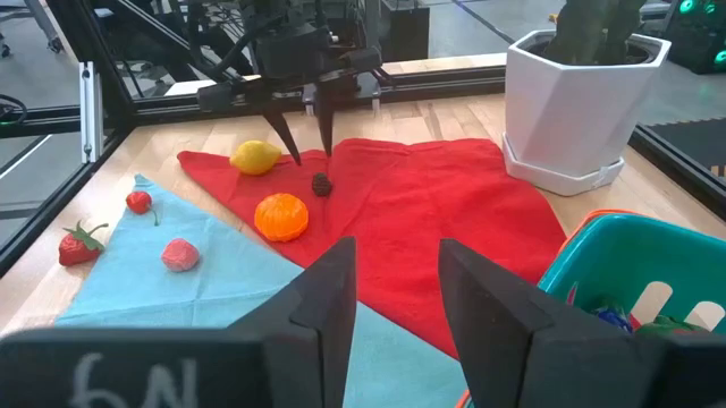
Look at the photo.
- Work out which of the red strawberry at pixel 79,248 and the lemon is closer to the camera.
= red strawberry
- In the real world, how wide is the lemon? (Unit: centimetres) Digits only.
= 4.5
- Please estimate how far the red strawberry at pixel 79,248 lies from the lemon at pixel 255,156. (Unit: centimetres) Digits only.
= 20.0
